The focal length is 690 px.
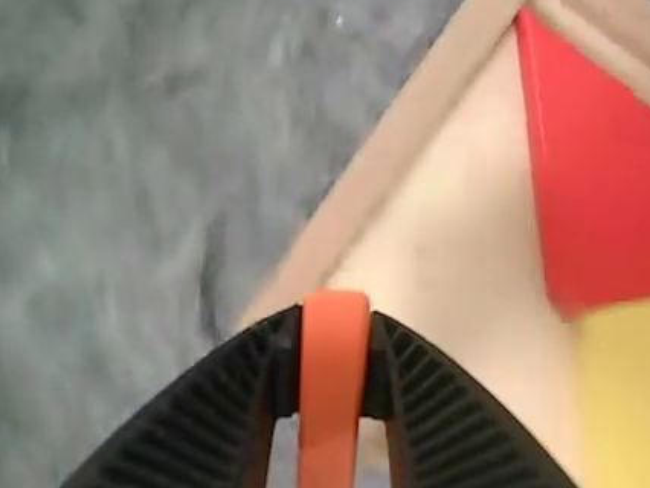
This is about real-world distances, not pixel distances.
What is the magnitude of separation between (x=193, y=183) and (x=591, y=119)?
0.093 meters

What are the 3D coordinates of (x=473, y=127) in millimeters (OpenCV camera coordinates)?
(34, -27, 158)

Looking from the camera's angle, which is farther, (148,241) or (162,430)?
(148,241)

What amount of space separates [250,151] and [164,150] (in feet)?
0.067

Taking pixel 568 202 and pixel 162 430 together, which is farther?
pixel 568 202

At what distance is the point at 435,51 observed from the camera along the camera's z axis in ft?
0.495

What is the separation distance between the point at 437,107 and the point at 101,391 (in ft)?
0.355

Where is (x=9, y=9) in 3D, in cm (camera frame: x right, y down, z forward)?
(-7.2, -5.4, 16.1)

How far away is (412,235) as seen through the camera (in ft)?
0.541

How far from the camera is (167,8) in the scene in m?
0.158

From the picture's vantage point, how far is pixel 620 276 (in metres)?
0.158

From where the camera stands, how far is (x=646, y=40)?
14.7 cm

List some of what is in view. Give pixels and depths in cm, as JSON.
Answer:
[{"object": "tray", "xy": [391, 134], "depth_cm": 15.5}, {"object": "red triangle", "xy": [640, 191], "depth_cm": 15.3}]

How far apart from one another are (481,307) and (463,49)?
61 millimetres

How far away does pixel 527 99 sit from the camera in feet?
0.510

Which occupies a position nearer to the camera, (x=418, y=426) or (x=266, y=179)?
(x=418, y=426)

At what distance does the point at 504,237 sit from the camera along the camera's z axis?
16.4cm

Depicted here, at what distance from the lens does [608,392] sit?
166 mm
